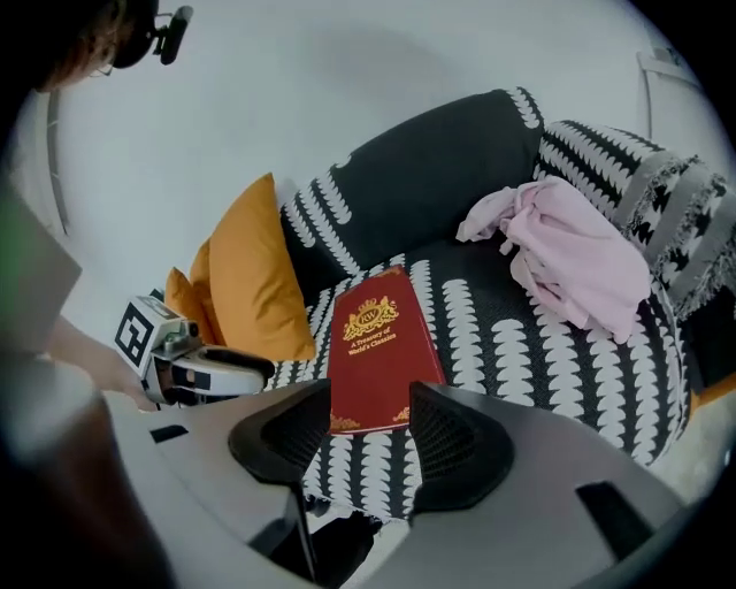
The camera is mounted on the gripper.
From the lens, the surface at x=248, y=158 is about 37 cm away.
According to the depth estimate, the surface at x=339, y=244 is 48 cm from the camera.
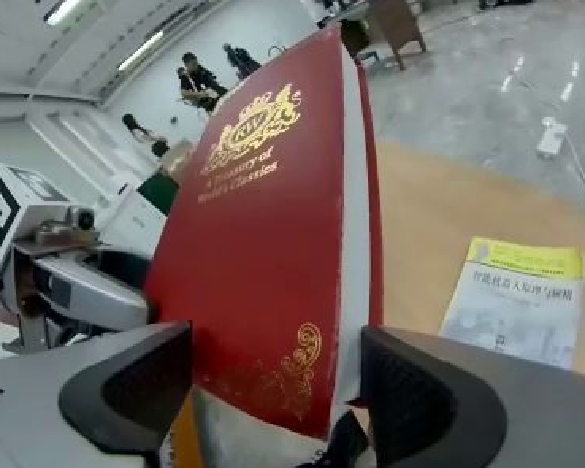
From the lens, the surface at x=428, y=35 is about 202 cm away.
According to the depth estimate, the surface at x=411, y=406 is 6 cm from the camera.
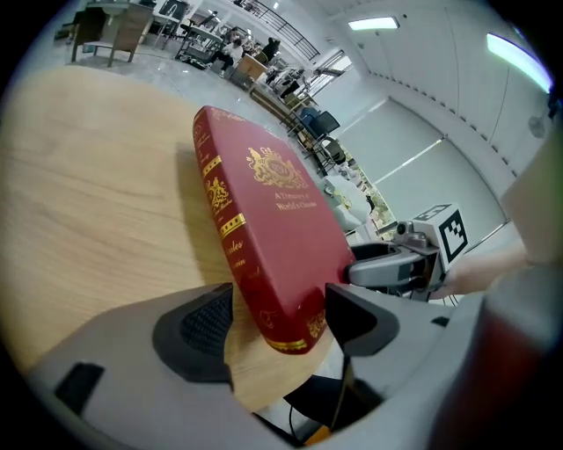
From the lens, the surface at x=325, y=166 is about 279 cm away.
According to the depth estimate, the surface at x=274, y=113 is 267 cm from the camera.
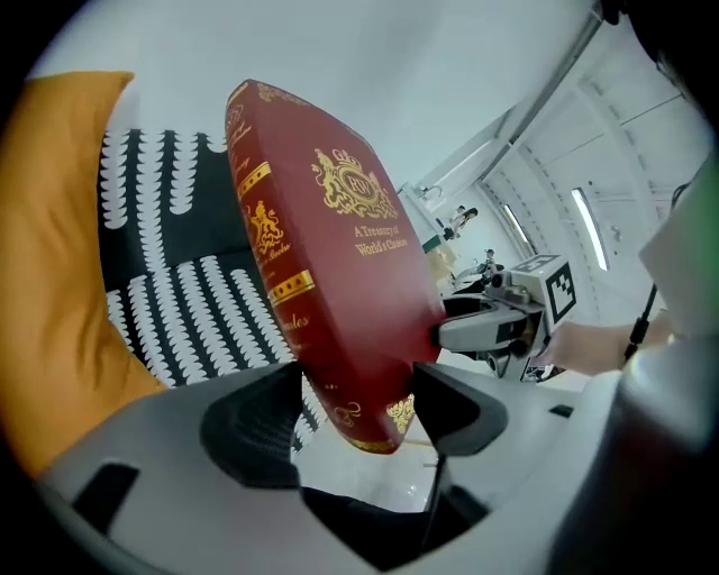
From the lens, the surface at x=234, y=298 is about 37 cm away.
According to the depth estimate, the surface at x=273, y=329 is 40 cm from the camera.
